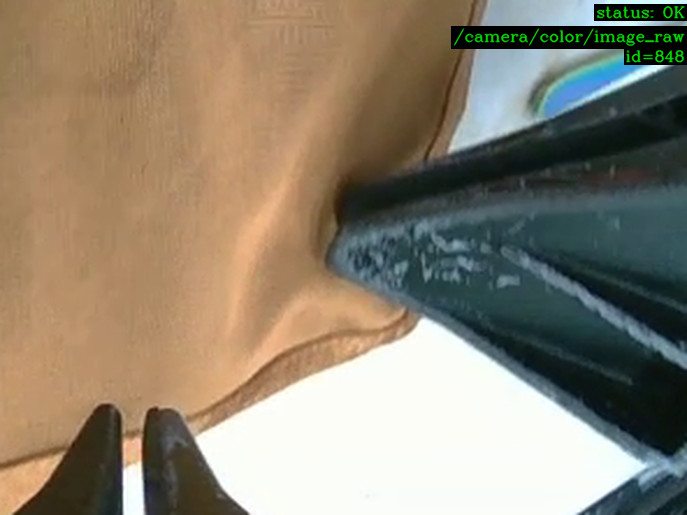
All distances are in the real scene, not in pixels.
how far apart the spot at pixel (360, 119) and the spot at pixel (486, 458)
~0.17 meters
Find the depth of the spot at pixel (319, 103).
~0.21 meters
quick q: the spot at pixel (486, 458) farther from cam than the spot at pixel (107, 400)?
yes
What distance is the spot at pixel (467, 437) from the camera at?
~0.34 meters
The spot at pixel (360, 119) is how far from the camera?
~0.22 meters
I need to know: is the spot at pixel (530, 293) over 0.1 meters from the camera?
yes
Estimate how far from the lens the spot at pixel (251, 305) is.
~0.22 meters
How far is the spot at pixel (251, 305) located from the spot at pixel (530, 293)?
~0.06 meters
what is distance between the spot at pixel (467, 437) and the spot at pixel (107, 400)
~0.17 meters
